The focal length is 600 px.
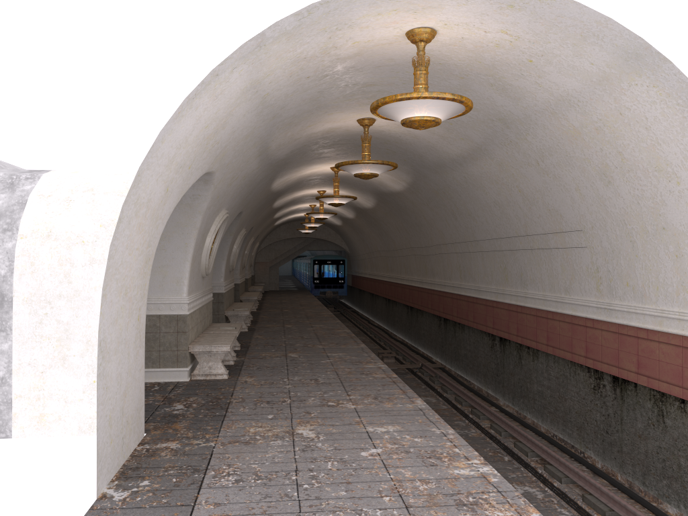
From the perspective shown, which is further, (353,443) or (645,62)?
(353,443)

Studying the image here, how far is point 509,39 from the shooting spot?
5773mm

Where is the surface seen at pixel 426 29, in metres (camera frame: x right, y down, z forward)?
(0.80, -2.20, 5.74)

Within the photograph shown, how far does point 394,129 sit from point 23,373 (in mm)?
6633

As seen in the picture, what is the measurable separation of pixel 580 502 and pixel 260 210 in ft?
39.9

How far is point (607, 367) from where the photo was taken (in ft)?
25.5

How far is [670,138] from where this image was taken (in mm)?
5635

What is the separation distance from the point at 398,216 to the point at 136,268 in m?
12.8

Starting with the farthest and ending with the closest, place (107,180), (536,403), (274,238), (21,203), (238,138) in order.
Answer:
(274,238) > (536,403) > (238,138) > (107,180) > (21,203)

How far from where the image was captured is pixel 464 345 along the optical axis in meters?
14.0

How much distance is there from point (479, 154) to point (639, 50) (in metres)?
4.40

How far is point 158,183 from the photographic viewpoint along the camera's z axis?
5.20 metres

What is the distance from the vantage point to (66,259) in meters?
5.99

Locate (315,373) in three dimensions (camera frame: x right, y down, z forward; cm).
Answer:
(-44, 180, 926)

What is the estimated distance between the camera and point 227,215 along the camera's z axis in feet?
33.7

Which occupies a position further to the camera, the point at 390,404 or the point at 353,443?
the point at 390,404

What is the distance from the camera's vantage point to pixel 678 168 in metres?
5.78

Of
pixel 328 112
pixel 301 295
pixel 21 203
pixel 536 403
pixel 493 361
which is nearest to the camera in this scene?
pixel 21 203

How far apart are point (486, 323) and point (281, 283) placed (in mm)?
34183

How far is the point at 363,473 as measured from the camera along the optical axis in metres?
4.92

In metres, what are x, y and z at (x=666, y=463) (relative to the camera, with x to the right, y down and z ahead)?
(3.65, 2.33, 6.75)

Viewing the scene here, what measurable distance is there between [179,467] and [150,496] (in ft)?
2.04

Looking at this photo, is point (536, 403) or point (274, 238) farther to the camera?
point (274, 238)
